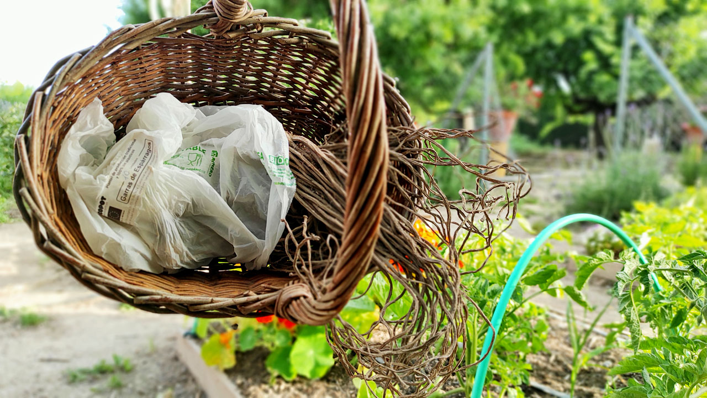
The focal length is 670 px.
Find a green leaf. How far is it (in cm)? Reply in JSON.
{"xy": [636, 363], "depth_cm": 87.3}
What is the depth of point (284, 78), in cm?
96.7
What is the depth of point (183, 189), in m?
0.870
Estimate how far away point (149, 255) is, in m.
0.840
